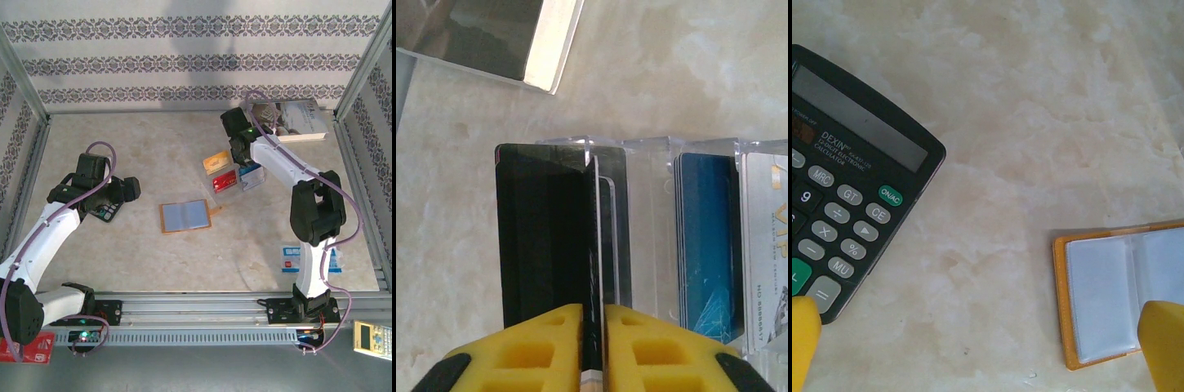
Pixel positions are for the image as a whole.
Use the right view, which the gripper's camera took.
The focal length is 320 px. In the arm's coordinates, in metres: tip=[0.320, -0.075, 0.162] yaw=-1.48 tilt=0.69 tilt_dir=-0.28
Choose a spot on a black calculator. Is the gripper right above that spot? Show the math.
Black calculator: at (818, 196)
Where the gripper would land: (920, 279)
Gap right in the image: about -0.069 m
Gap up in the image: about 0.054 m
Image right, in the arm's axes = (cos(yaw), sin(yaw)) = (cos(-1.48), sin(-1.48)) = (0.091, -0.996)
Image up, in the arm's axes = (-sin(yaw), cos(yaw)) = (0.996, 0.091)
Move = gap right * image right + gap up * image up = -0.069 * (0.091, -0.996) + 0.054 * (0.996, 0.091) = (0.048, 0.074) m
Target = tip + move = (0.320, -0.075) + (0.048, 0.074) = (0.368, -0.001) m
Length of the move = sqrt(0.048^2 + 0.074^2) = 0.088 m
Lined up (within 0.02 m)? 0.088 >= 0.02, so no
